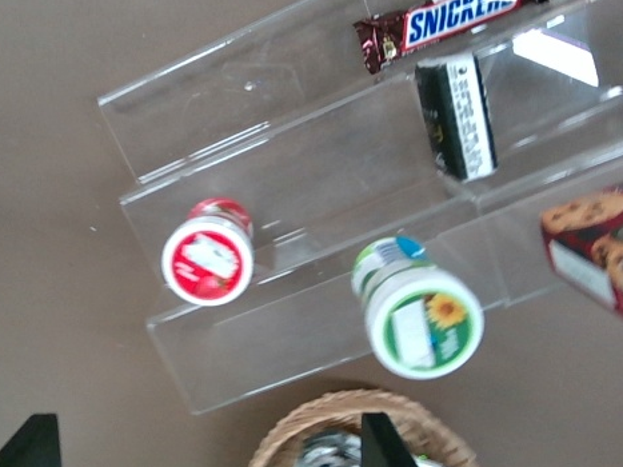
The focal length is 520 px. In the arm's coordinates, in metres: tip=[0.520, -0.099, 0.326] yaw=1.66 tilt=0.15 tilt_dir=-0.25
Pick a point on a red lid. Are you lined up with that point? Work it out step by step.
Red lid: at (207, 259)
Where the gripper would land: (242, 257)
Gap right in the image ~ -0.022 m
Gap up in the image ~ 0.000 m
Image right, in the arm's axes = (cos(yaw), sin(yaw)) = (cos(1.66), sin(1.66)) = (-0.089, 0.996)
Image up, in the arm's axes = (-sin(yaw), cos(yaw)) = (-0.996, -0.089)
Move = gap right * image right + gap up * image up = -0.022 * (-0.089, 0.996) + 0.000 * (-0.996, -0.089) = (0.002, -0.022) m
New position = tip + move = (0.520, -0.099) + (0.002, -0.022) = (0.522, -0.121) m
Distance to move = sqrt(0.002**2 + (-0.022)**2) = 0.022 m
Lined up (within 0.02 m)? 0.022 >= 0.02, so no
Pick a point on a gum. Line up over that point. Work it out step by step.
Gum: at (423, 315)
Where the gripper would land: (242, 257)
Gap right in the image ~ 0.091 m
Gap up in the image ~ -0.011 m
Image right, in the arm's axes = (cos(yaw), sin(yaw)) = (cos(1.66), sin(1.66)) = (-0.089, 0.996)
Image up, in the arm's axes = (-sin(yaw), cos(yaw)) = (-0.996, -0.089)
Move = gap right * image right + gap up * image up = 0.091 * (-0.089, 0.996) + (-0.011) * (-0.996, -0.089) = (0.003, 0.092) m
New position = tip + move = (0.520, -0.099) + (0.003, 0.092) = (0.523, -0.007) m
Distance to move = sqrt(0.003**2 + 0.092**2) = 0.092 m
Already lined up (within 0.02 m)? 0.092 >= 0.02, so no
